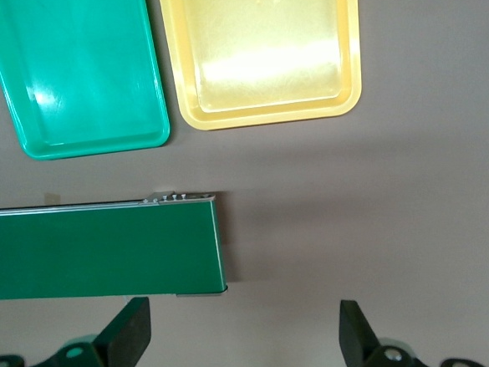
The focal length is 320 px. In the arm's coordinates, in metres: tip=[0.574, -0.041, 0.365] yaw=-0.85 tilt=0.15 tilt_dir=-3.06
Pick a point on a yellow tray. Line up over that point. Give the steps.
Yellow tray: at (262, 54)
Going straight down, the gripper lands at: (280, 173)
Gap right in the picture ~ -0.024 m
Gap up in the picture ~ 0.178 m
Picture right, in the arm's axes = (cos(yaw), sin(yaw)) = (cos(-0.85), sin(-0.85)) = (0.660, -0.751)
Picture up, in the arm's axes = (-sin(yaw), cos(yaw)) = (0.751, 0.660)
Move = gap right * picture right + gap up * picture up = -0.024 * (0.660, -0.751) + 0.178 * (0.751, 0.660) = (0.118, 0.136) m
Target = tip + move = (0.574, -0.041) + (0.118, 0.136) = (0.692, 0.095) m
Distance to move = sqrt(0.118**2 + 0.136**2) = 0.180 m
Lined up to begin with (within 0.02 m)? 0.180 >= 0.02, so no
